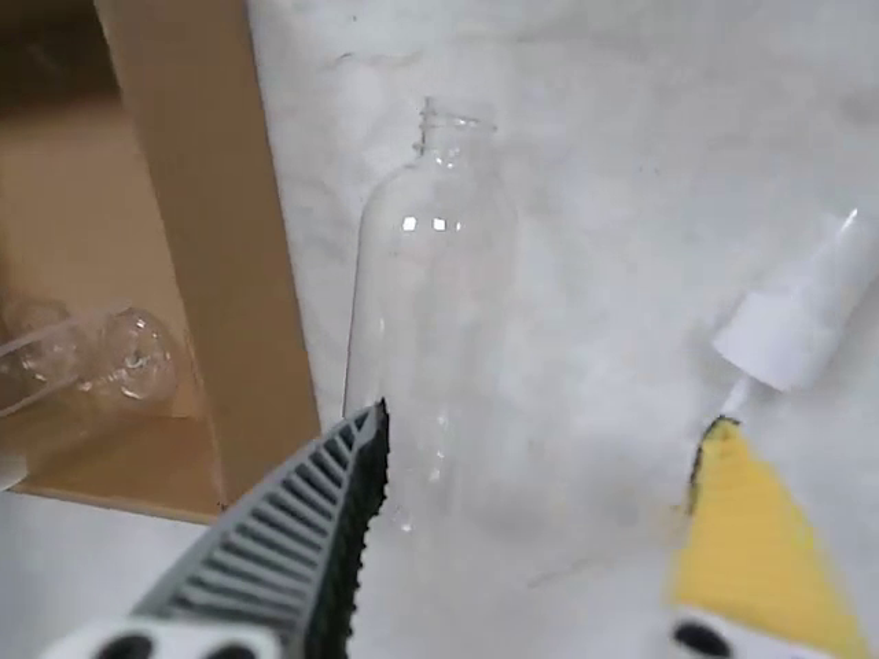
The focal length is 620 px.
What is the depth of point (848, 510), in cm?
16.5
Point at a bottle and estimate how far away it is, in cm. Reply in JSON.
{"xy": [437, 227], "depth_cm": 17.6}
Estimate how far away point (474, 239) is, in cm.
17.4
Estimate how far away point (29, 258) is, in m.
0.229
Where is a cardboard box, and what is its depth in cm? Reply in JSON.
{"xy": [117, 216], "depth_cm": 21.0}
